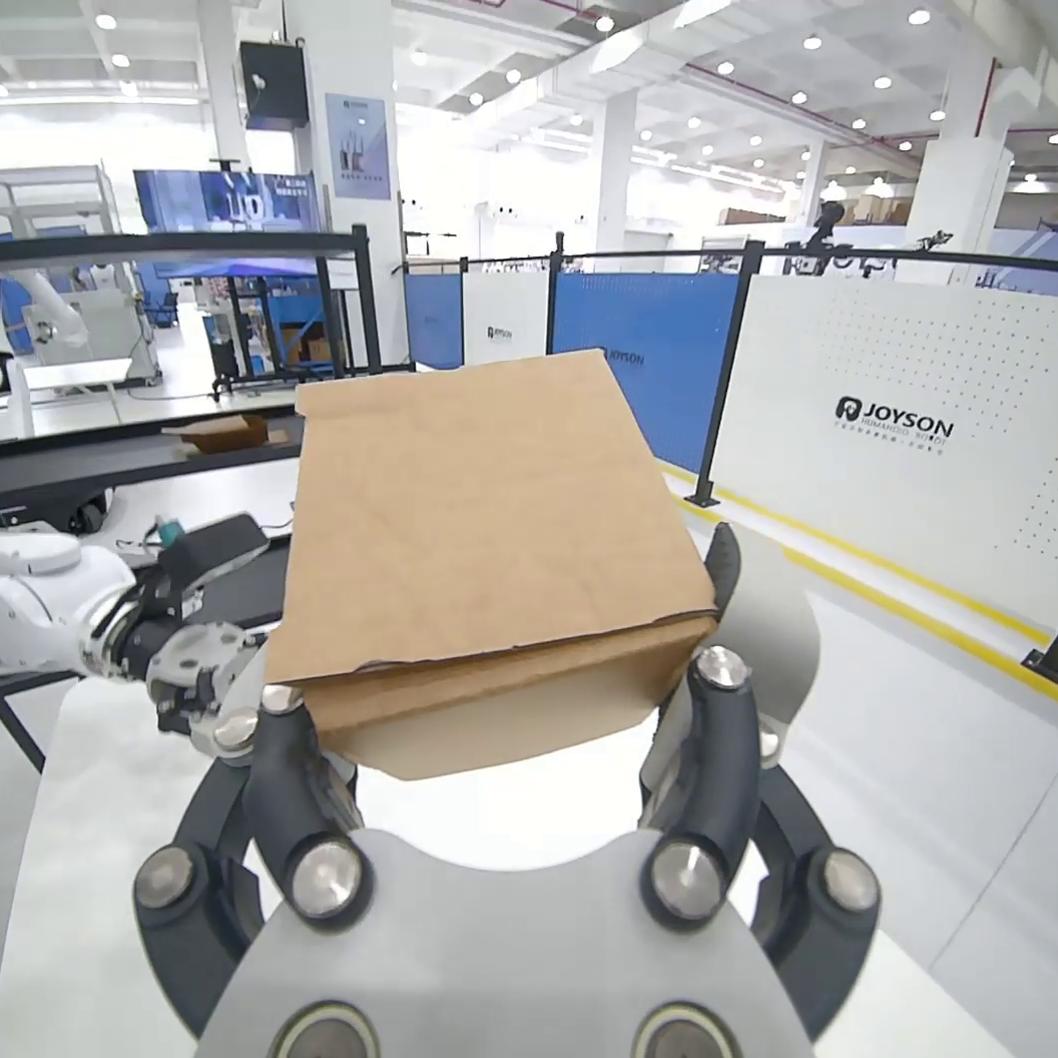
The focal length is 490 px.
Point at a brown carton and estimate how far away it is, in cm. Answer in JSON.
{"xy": [496, 589], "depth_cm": 9.4}
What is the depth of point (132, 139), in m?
3.569
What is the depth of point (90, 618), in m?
0.353
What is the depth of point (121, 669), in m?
0.352
